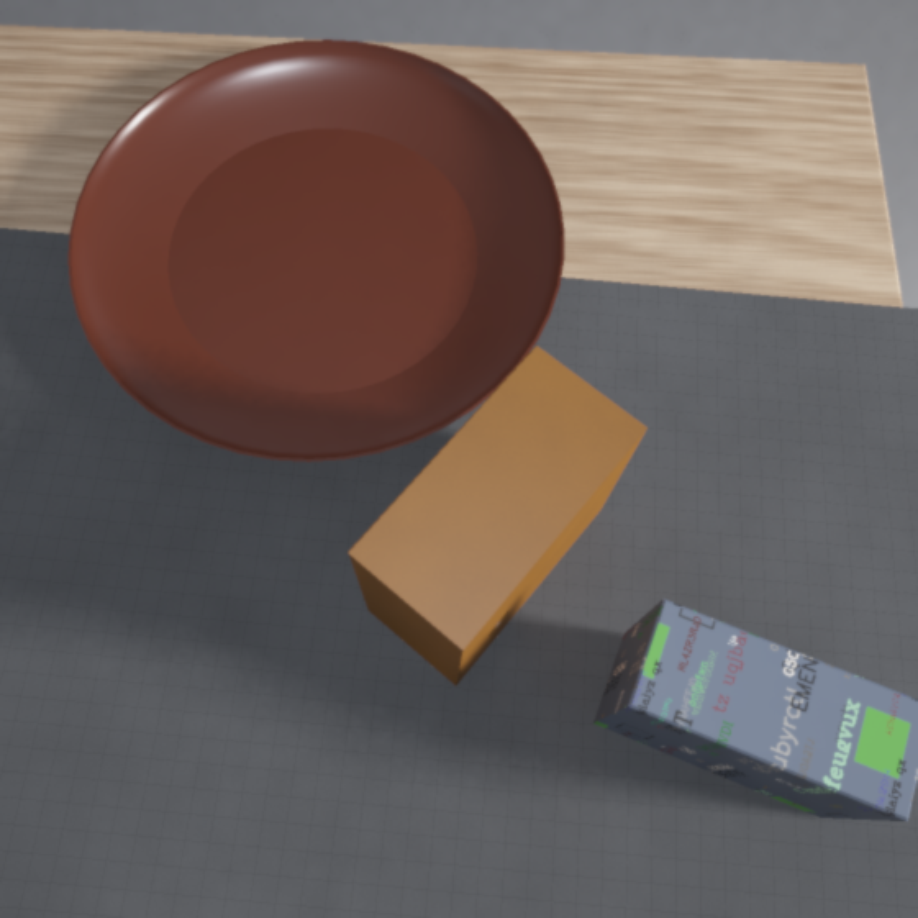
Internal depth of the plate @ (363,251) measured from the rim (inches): 0.6
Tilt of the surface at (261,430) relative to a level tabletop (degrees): 23
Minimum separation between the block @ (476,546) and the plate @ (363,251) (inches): 0.6
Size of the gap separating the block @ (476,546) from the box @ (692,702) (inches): 1.4
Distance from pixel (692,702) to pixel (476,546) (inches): 3.1
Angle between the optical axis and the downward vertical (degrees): 21
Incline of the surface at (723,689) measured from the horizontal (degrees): 0
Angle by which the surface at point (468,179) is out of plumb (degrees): 73
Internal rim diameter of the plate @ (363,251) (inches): 7.9
